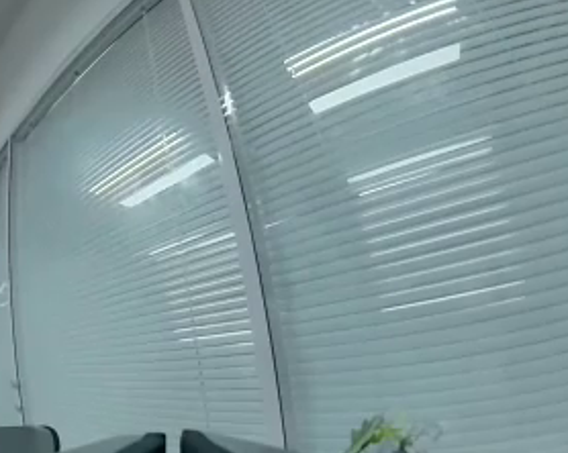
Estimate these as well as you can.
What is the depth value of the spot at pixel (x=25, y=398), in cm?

78.6 cm or so.

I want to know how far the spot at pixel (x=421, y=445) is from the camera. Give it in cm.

That's 30.3 cm.

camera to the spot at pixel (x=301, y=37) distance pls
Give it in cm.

Somewhere near 63.5 cm.

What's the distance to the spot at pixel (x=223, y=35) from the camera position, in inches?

Approximately 28.1 in.

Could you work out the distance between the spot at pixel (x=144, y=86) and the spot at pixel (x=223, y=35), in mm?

Around 270 mm.

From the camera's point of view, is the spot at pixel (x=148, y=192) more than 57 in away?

No.

